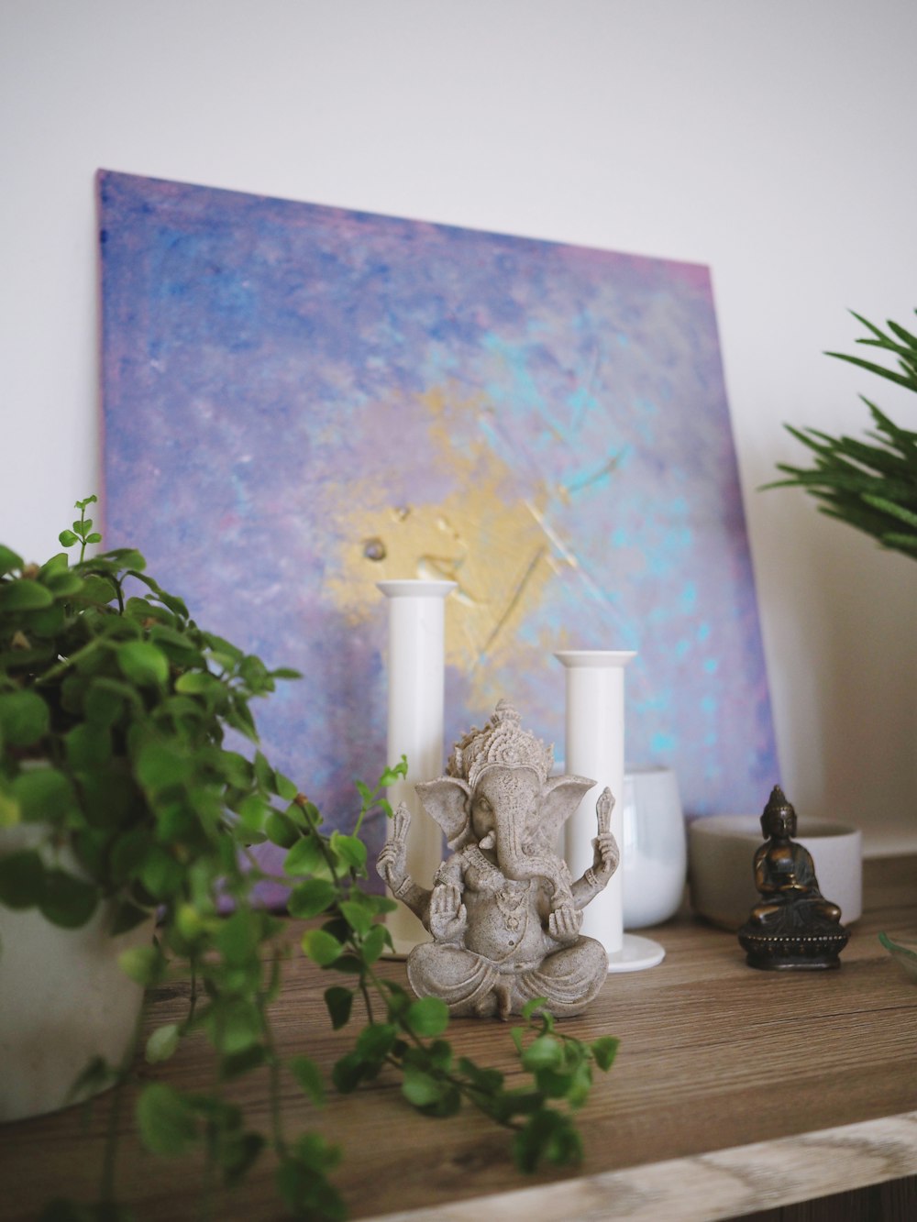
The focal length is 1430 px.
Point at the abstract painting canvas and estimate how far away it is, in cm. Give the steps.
Pixel: (431, 469)
Edges: (103, 279), (763, 660)
Span in pixels = √((763 - 103)² + (660 - 279)²) = 762 px
Actual span ≈ 44.7 cm
Distance = focal length · actual span / span in pixels = 1430 · 44.7 / 762 = 83.9 cm
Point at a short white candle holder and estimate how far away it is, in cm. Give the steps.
Pixel: (605, 771)
Edges: (586, 649), (618, 969)
Span in pixels = √((618 - 586)² + (969 - 649)²) = 322 px
Actual span ≈ 16.5 cm
Distance = focal length · actual span / span in pixels = 1430 · 16.5 / 322 = 73.3 cm
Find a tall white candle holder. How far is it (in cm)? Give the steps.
Pixel: (417, 727)
Edges: (406, 951), (417, 580)
Span in pixels = √((417 - 406)² + (951 - 580)²) = 371 px
Actual span ≈ 19.2 cm
Distance = focal length · actual span / span in pixels = 1430 · 19.2 / 371 = 74.0 cm
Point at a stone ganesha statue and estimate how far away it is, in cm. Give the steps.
Pixel: (504, 879)
Edges: (499, 703), (509, 1013)
Span in pixels = √((509 - 499)² + (1013 - 703)²) = 310 px
Actual span ≈ 14.2 cm
Distance = focal length · actual span / span in pixels = 1430 · 14.2 / 310 = 65.5 cm
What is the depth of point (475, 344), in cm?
85.9
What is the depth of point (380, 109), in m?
0.861
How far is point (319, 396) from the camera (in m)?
0.816
